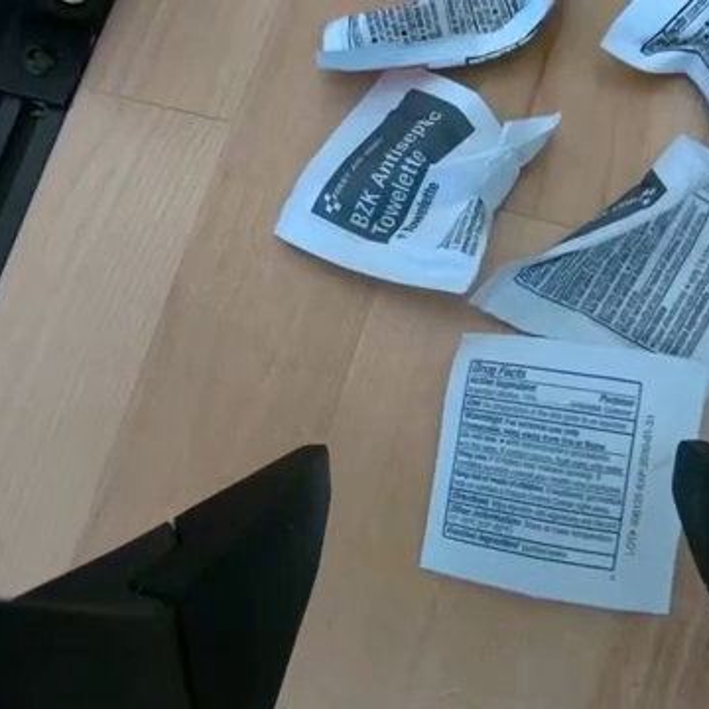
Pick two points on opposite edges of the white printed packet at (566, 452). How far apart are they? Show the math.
Actual span ≈ 5.0 cm
Opposite edges: (542, 598), (584, 345)
Apparent span = √((584 − 542)² + (598 − 345)²) = 256 px
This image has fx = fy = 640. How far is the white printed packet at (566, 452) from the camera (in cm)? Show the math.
Depth = focal length × actual span / apparent span = 640 × 5.0 / 256 = 12.5 cm
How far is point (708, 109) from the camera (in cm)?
13.5
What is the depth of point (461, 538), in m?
0.128
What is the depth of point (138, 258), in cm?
14.9
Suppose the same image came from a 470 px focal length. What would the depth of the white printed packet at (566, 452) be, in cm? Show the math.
Depth = focal length × actual span / apparent span = 470 × 5.0 / 256 = 9.2 cm
